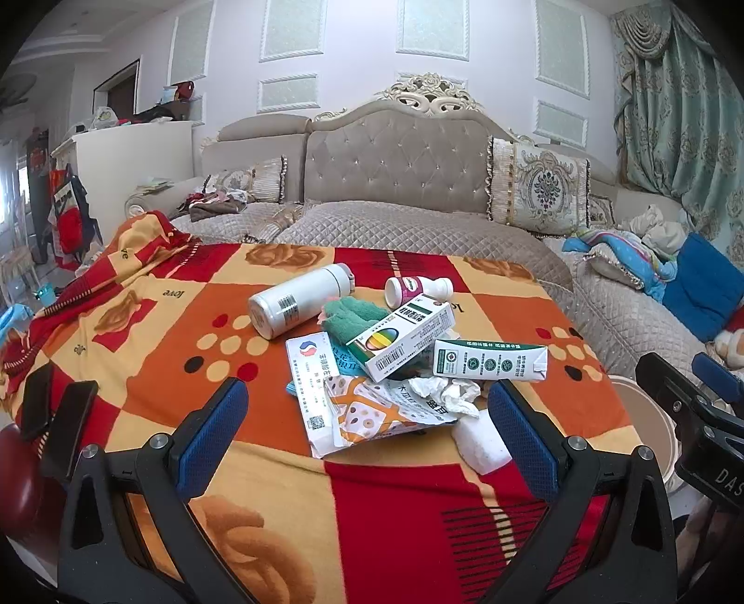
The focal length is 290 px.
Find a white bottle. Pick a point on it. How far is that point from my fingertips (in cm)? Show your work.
Where the fingertips would meet: at (367, 378), depth: about 13.1 cm
White bottle: at (298, 305), depth: about 37.2 cm
Ahead = object depth - fingertip depth = 37.2 - 13.1 = 24.1 cm
Right of the fingertips: about -9.2 cm
Down from the fingertips: about -3.3 cm
Distance = sqrt(ahead^2 + right^2 + down^2) = sqrt(24.1^2 + (-9.2)^2 + (-3.3)^2) = 26.0 cm
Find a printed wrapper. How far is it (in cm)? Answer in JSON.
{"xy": [372, 411], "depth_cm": 20.3}
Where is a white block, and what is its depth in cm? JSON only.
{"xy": [481, 442], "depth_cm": 21.6}
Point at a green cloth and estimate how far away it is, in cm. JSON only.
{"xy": [351, 318], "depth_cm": 32.4}
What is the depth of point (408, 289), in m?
0.426
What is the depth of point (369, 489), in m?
0.206
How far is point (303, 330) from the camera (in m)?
0.394
